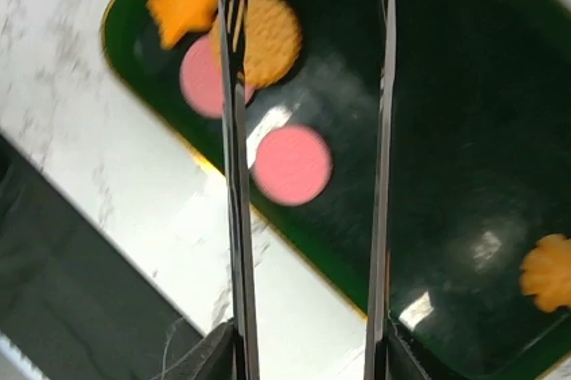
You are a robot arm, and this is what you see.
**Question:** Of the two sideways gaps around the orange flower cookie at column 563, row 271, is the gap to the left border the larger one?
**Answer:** yes

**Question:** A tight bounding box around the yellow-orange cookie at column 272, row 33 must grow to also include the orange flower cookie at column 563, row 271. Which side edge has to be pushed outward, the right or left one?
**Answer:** right

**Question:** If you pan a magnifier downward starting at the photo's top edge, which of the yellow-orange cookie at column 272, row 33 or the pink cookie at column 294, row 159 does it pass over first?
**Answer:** the yellow-orange cookie

